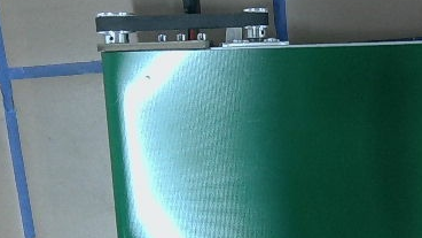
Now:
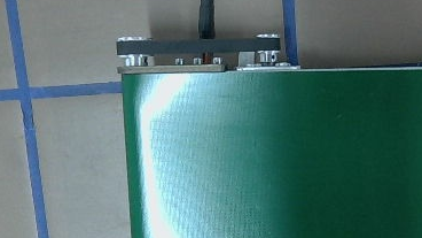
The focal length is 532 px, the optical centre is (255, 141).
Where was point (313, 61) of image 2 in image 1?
[303, 36]
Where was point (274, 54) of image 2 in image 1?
[263, 29]
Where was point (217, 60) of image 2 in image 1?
[202, 36]
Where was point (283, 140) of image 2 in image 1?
[273, 120]
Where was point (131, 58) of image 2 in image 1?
[111, 34]
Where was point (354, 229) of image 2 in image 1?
[347, 211]
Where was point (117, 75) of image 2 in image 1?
[98, 53]
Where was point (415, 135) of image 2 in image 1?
[410, 112]
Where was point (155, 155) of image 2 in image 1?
[139, 137]
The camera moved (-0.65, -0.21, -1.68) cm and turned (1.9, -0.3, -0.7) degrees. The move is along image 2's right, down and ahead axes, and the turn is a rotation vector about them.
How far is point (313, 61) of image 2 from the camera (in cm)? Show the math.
Same point in image 1: (303, 36)
Lens distortion: small
Corrected for the turn = (303, 36) rotated by (-1.9, 0.3, 0.7) degrees = (307, 55)
Disparity in x = 307 − 313 = -6 px, too small to triangulate
Estimated depth ≈ 45.7 cm
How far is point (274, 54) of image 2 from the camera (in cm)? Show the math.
Same point in image 1: (263, 29)
Lens distortion: small
Corrected for the turn = (263, 29) rotated by (-1.9, 0.3, 0.7) degrees = (267, 47)
Disparity in x = 267 − 274 = -7 px, too small to triangulate
Estimated depth ≈ 41.7 cm
